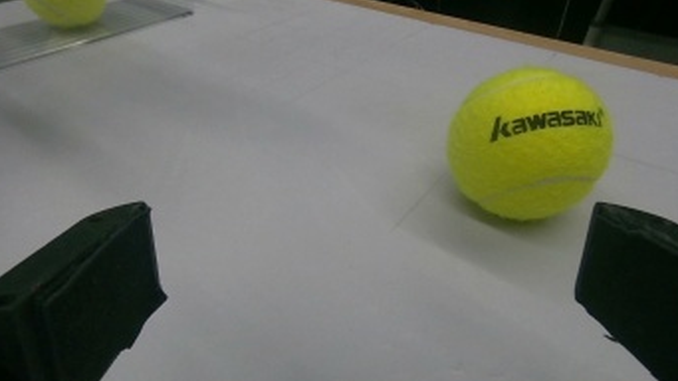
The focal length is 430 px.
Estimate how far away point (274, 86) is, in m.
0.308
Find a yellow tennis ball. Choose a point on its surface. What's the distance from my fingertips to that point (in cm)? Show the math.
Where the fingertips would meet: pixel (364, 229), depth ≈ 11.2 cm
Yellow tennis ball: pixel (530, 133), depth ≈ 16.2 cm
Ahead = object depth - fingertip depth = 16.2 - 11.2 = 5.0 cm
Right of the fingertips ≈ 6.7 cm
Down from the fingertips ≈ -3.3 cm
Straight-line distance = sqrt(ahead^2 + right^2 + down^2) = sqrt(5.0^2 + 6.7^2 + (-3.3)^2) = 9.0 cm
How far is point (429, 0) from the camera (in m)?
1.796
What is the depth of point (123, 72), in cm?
32.3
